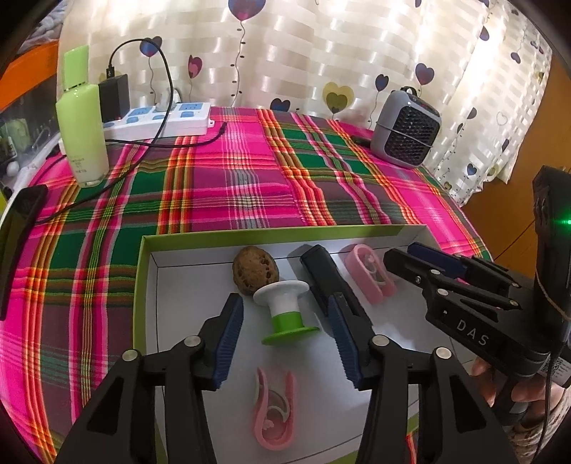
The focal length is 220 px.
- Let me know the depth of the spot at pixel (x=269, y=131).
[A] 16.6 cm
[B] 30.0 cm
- [B]
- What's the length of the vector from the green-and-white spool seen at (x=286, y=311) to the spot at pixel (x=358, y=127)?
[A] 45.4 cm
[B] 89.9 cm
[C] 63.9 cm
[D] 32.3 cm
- [A]
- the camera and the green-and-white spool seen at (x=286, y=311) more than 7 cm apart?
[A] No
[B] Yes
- [B]
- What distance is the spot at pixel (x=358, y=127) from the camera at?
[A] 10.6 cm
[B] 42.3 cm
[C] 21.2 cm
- [B]
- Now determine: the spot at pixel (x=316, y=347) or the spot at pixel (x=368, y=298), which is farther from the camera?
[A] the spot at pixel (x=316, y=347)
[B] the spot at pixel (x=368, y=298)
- [B]
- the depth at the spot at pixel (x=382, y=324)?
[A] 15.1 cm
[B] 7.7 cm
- [A]
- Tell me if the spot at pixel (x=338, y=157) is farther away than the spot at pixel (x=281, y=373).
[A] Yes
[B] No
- [A]
